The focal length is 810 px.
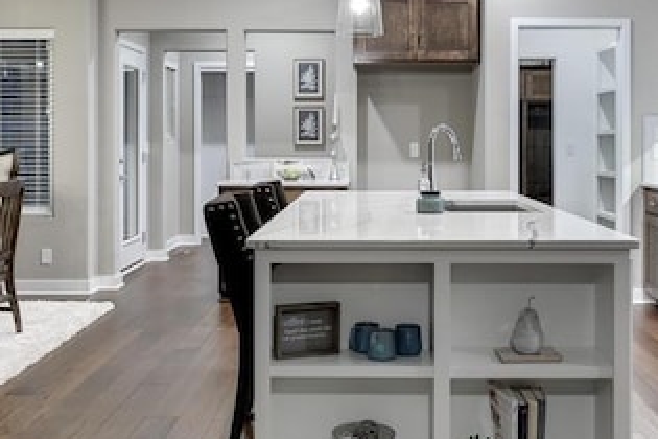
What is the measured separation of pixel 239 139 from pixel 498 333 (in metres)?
4.30

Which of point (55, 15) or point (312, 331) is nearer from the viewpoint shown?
point (312, 331)

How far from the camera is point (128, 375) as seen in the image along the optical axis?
4307 mm

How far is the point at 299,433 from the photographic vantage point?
286 centimetres

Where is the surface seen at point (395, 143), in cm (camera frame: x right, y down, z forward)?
(56, -64, 676)

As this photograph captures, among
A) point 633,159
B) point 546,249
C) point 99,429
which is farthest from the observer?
point 633,159

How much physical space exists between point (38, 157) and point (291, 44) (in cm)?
238

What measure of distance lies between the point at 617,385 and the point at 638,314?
3.32m

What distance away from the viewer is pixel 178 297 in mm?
6368

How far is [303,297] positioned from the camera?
2.85m

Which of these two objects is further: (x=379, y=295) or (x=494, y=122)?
(x=494, y=122)

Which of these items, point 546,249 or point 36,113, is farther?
point 36,113

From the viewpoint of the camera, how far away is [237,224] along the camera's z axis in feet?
9.92

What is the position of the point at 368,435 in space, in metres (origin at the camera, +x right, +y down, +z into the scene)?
(0.13, 0.70, 2.72)

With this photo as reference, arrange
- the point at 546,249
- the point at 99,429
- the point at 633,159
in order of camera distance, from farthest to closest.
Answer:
the point at 633,159
the point at 99,429
the point at 546,249

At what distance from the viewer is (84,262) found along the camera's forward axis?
666 cm

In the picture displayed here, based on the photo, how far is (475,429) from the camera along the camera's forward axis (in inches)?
110

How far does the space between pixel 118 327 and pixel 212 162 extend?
14.7 ft

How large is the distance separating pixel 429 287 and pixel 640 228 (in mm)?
3683

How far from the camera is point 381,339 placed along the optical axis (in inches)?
106

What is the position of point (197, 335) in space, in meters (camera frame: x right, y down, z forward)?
(-0.80, 0.70, 5.14)

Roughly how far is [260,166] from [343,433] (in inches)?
173

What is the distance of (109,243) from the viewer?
6857 mm
